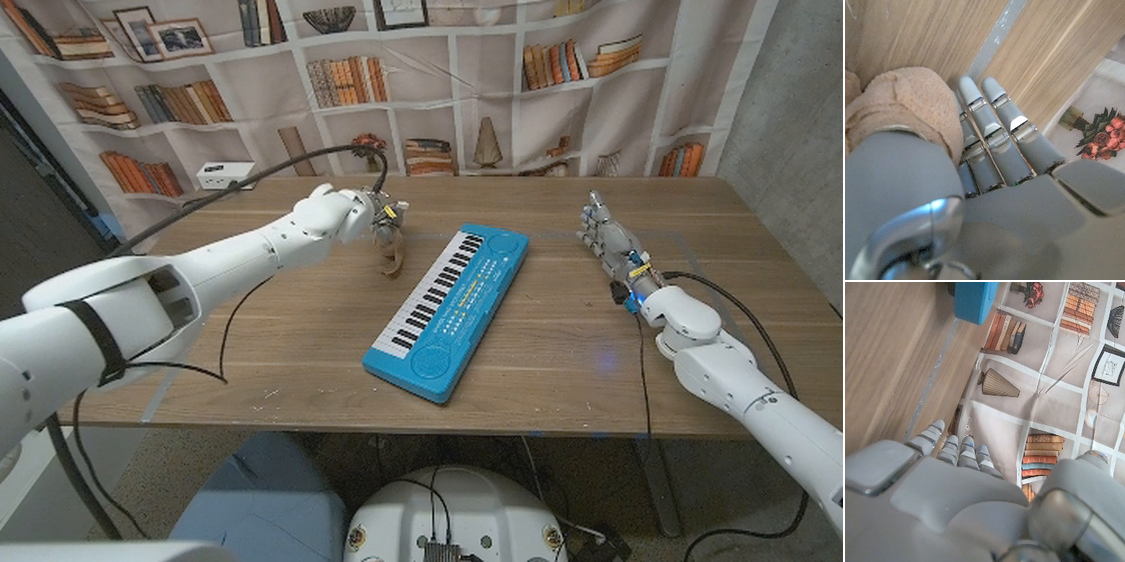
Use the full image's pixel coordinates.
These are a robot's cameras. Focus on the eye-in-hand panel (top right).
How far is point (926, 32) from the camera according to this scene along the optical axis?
0.121m

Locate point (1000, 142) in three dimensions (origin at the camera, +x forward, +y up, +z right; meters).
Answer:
(0.113, -0.002, 0.010)

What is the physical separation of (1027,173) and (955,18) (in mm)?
114

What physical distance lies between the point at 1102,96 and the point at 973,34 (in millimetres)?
307

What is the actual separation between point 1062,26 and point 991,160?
0.623 feet

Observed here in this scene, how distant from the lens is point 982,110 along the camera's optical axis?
0.395ft

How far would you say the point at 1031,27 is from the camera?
0.602ft

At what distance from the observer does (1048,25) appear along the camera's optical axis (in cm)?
19.8

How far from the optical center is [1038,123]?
36.1 centimetres

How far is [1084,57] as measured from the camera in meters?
0.302

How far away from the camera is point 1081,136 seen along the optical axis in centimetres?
36.1

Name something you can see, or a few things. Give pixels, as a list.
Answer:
- fuzzy tan wrap [907,105]

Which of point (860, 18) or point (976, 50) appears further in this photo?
point (976, 50)

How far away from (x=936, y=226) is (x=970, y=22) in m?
0.140

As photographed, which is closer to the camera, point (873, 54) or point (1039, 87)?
point (873, 54)

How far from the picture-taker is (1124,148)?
0.325 meters

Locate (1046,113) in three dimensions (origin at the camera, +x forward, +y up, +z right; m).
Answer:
(0.353, 0.048, 0.119)

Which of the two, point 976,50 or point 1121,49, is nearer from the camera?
point 976,50
